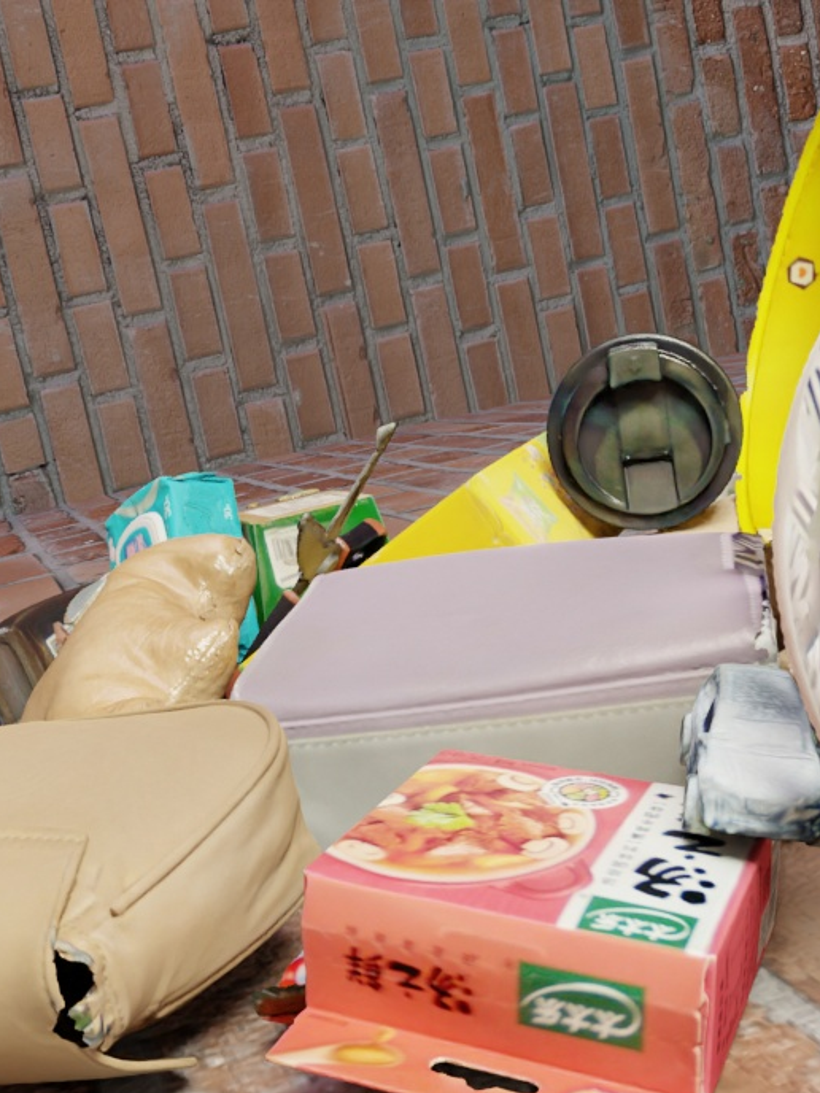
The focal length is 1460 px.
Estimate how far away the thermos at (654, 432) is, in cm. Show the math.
Opposite edges: (643, 334), (643, 530)
True size across the view: about 9.8 cm
Size in pixels = 530 - 334 = 196 px
Depth = focal length * true size / size in pixels = 1460 * 9.8 / 196 = 73.0 cm
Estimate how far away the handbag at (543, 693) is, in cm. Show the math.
Opposite edges: (231, 693), (769, 600)
True size across the view: about 21.3 cm
Size in pixels = sqrt((769 - 231)^2 + (693 - 600)^2) = 546 px
Depth = focal length * true size / size in pixels = 1460 * 21.3 / 546 = 57.0 cm
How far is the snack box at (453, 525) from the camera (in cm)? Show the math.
Opposite edges: (252, 646), (594, 529)
True size across the view: about 18.7 cm
Size in pixels = sqrt((594 - 252)^2 + (646 - 529)^2) = 361 px
Depth = focal length * true size / size in pixels = 1460 * 18.7 / 361 = 75.6 cm
